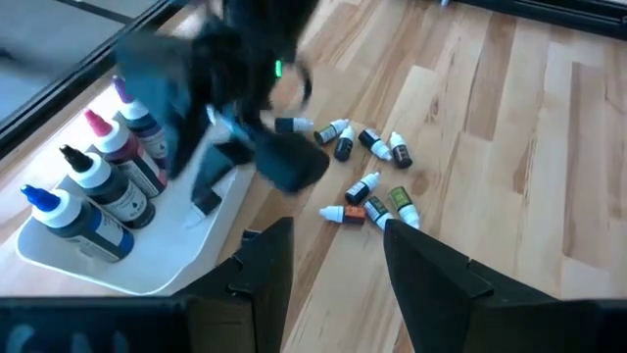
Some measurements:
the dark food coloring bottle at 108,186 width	1.2 inches
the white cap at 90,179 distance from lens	10.3 inches
